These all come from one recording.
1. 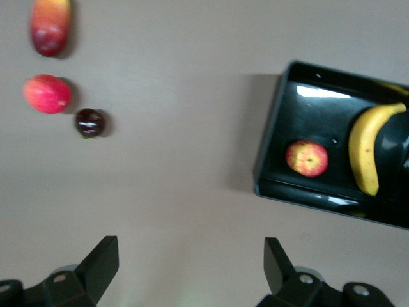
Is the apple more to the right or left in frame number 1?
Right
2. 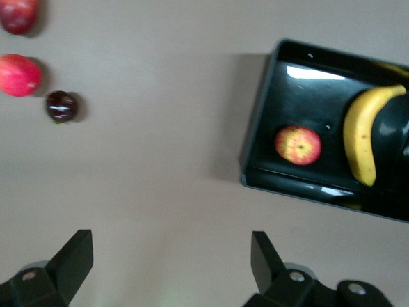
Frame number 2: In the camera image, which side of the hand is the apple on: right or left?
Right
